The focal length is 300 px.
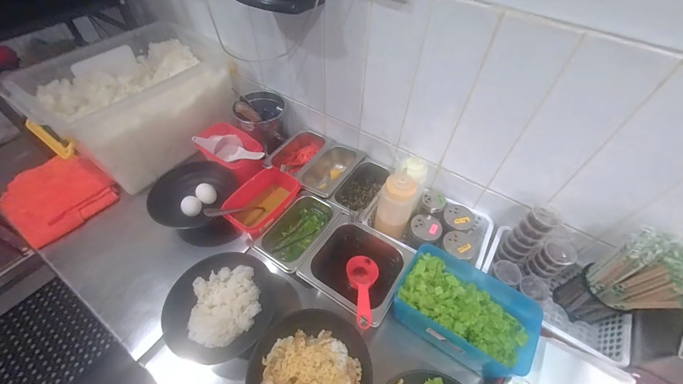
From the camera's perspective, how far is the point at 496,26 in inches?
16.50

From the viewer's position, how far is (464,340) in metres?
0.476

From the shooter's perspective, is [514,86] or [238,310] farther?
[238,310]

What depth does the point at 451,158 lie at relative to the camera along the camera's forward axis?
0.611m

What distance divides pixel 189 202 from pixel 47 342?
4.082ft

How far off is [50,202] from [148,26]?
526 mm

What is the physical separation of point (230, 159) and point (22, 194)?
47.0 centimetres

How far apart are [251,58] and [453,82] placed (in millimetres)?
499

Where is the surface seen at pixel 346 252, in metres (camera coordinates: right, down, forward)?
(0.010, 0.126, 0.620)

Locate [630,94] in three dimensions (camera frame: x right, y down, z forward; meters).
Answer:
(0.373, -0.126, 0.384)

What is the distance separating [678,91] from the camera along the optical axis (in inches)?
14.04

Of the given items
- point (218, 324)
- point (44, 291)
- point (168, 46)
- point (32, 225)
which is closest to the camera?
point (218, 324)

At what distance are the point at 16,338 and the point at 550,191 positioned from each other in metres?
2.012

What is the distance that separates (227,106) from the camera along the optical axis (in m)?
0.838

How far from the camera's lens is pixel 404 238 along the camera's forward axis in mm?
659

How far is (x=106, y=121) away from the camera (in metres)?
0.594

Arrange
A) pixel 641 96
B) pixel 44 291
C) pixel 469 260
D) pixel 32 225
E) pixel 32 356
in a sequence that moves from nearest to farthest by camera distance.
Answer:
pixel 641 96 < pixel 469 260 < pixel 32 225 < pixel 32 356 < pixel 44 291

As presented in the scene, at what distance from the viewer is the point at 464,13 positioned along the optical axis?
0.427m

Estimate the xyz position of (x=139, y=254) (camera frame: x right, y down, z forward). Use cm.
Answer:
(-44.1, 13.7, 65.2)

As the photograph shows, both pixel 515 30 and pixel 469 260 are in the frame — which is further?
pixel 469 260

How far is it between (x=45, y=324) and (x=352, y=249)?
156.5cm

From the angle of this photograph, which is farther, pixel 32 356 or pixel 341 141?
pixel 32 356

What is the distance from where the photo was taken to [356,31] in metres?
0.552
